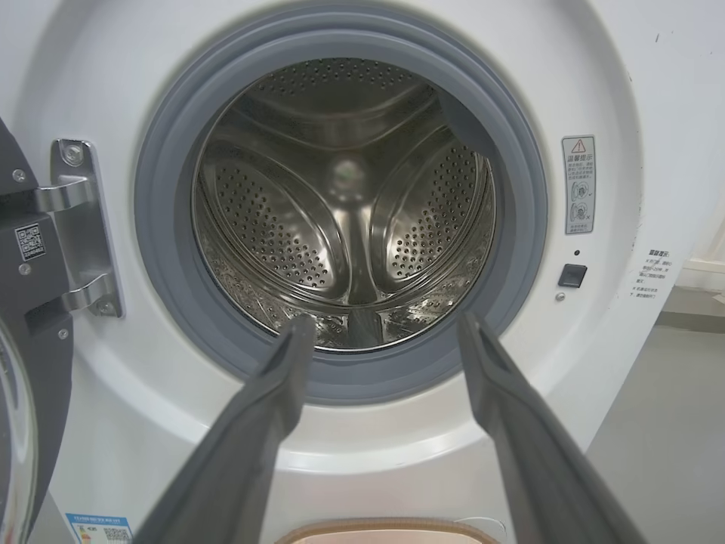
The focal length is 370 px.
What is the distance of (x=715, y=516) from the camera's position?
59.0cm

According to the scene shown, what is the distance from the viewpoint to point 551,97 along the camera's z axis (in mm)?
249

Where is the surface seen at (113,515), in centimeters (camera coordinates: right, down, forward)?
(-27.0, 26.5, 40.7)

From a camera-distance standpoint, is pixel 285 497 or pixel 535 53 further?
pixel 285 497

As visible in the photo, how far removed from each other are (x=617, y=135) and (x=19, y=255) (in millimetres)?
405

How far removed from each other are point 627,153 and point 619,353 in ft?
0.628

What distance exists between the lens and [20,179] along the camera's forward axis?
0.211 m

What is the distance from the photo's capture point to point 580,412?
1.205 feet

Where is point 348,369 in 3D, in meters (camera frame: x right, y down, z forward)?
(-0.014, 0.100, 0.384)

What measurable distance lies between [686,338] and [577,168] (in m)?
1.298

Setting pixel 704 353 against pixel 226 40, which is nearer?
pixel 226 40

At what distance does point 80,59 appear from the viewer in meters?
0.228

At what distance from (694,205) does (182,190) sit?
15.80 inches

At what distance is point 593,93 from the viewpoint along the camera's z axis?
0.247 m

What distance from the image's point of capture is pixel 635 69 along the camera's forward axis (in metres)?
0.230

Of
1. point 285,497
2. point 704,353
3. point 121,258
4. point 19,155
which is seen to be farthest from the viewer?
point 704,353

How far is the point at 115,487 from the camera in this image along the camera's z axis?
0.385 m
